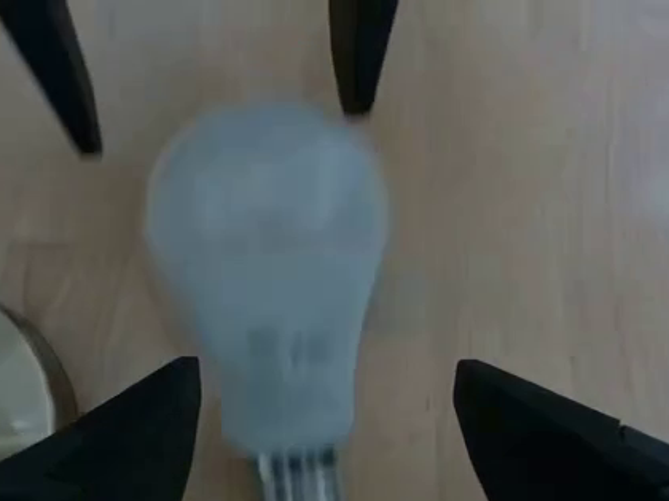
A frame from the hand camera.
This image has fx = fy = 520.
in-plane offset from the tool axis to the bulb at pixel (266, 255) ... left by 1.2 centimetres, up by 2.4 centimetres
the bulb at pixel (266, 255) approach depth from the gripper tips ... 0.9 centimetres
